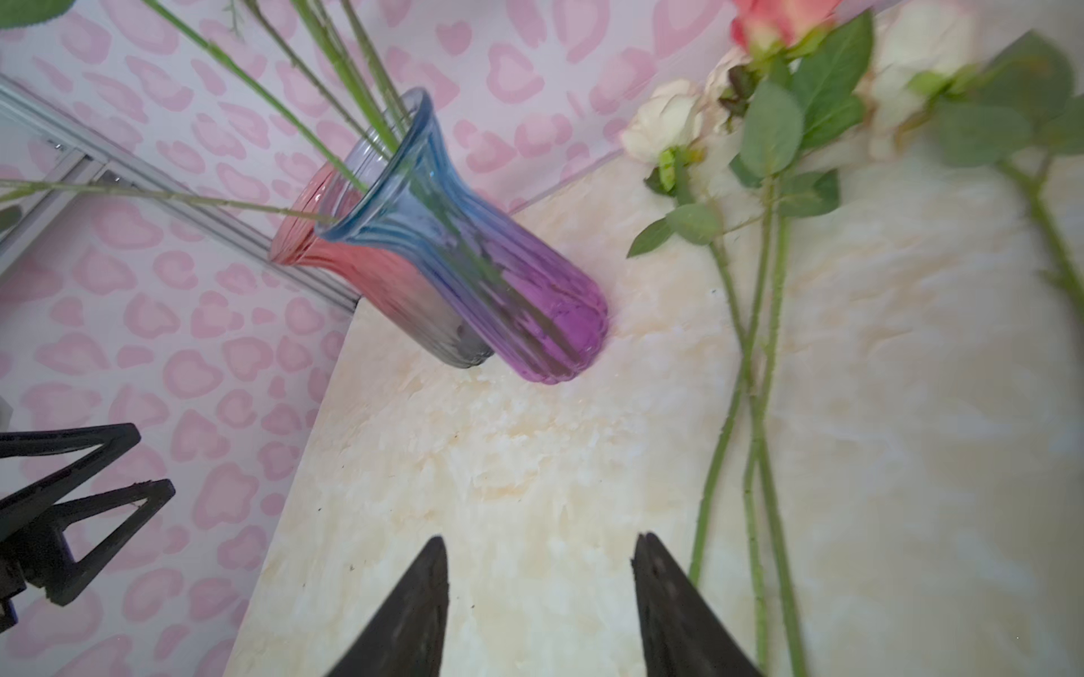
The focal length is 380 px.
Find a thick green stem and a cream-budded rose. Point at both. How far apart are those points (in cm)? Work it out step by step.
Thick green stem: at (88, 189), depth: about 49.1 cm
Cream-budded rose: at (668, 123), depth: about 34.1 cm
Offset in the image plane: about 70.0 cm
Depth offset = 49.1 - 34.1 = 15.0 cm
Straight-line distance = sqrt(offset in the image plane^2 + depth offset^2) = sqrt(70.0^2 + 15.0^2) = 71.6 cm
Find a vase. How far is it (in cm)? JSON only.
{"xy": [521, 294], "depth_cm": 28.1}
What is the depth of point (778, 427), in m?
0.233
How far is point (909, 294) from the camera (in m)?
0.222
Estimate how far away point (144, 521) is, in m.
0.282
